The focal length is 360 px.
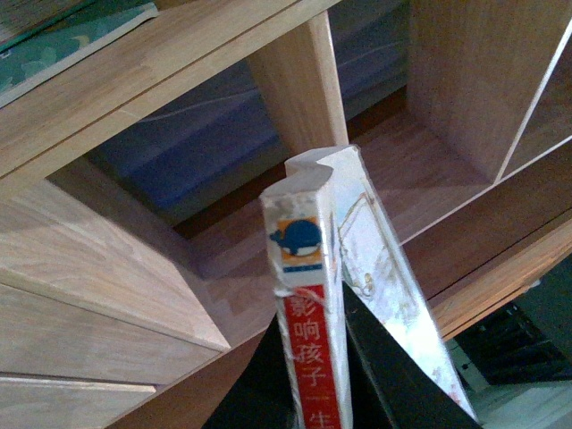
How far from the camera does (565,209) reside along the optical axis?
844 millimetres

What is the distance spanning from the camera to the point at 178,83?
0.250 metres

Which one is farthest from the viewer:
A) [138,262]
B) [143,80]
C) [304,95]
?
[138,262]

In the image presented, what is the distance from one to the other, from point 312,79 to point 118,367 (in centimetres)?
50.8

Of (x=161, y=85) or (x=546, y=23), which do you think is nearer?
(x=161, y=85)

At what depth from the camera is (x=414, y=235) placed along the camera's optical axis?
739mm

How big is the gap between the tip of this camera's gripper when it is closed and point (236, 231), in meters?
0.786

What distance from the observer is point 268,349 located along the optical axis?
71mm

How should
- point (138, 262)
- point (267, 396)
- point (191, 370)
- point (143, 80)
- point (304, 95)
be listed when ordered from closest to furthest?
point (267, 396) → point (143, 80) → point (304, 95) → point (138, 262) → point (191, 370)

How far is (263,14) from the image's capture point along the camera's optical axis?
0.793ft

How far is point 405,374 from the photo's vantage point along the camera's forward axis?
0.065 metres

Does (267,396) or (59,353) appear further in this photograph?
(59,353)

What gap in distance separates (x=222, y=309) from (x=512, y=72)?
2.256 feet

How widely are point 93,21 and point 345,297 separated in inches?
11.35

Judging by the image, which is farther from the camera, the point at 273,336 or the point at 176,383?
the point at 176,383

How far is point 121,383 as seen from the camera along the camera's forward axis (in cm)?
60.6

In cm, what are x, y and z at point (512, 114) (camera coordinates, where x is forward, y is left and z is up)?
(59.6, -38.3, 17.7)

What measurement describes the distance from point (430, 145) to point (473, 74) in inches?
8.84

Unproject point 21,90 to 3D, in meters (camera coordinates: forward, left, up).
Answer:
(0.247, 0.185, 0.090)

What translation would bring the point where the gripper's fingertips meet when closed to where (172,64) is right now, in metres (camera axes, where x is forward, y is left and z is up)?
(0.137, 0.085, 0.126)

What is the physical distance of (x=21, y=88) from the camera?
0.808 ft

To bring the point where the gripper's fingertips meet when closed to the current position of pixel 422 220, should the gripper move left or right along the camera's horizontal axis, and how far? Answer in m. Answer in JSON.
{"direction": "right", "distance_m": 0.279}

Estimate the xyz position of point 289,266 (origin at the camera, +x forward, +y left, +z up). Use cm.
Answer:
(5.8, -0.1, -0.8)

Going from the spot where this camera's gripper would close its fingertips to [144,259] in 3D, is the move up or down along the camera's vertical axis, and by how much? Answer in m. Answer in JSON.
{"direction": "down", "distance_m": 0.046}

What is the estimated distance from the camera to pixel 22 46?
0.272 metres

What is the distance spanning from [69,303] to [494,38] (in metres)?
0.692

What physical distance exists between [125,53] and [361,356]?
25.3cm
